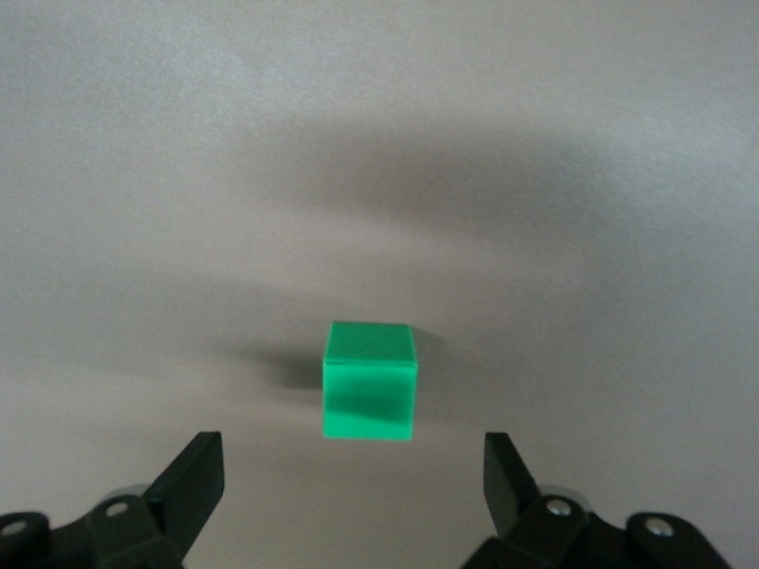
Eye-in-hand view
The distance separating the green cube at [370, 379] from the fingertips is 3.2 centimeters.
